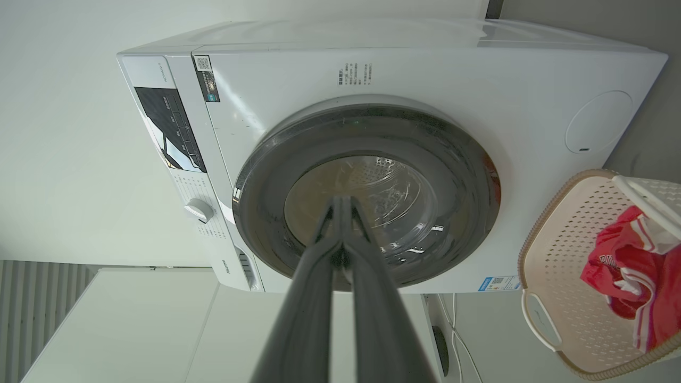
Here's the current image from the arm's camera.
Prompt: How much extra depth does point [107, 163] have over point [587, 143]?
1: 128.0 cm
2: 66.6 cm
Response: 2

Prompt: What is the range offset of point [42, 186] behind point [602, 109]?
1: 244.3 cm
2: 78.0 cm
3: 44.1 cm
4: 138.1 cm
Response: 2

Prompt: Report the point-to-point distance between point [42, 186] and point [213, 100].
1: 99.7 cm
2: 144.1 cm
Response: 2

Prompt: Depth-wise, which is further back, point [213, 100] or point [49, 159]?
1: point [213, 100]
2: point [49, 159]
Response: 2

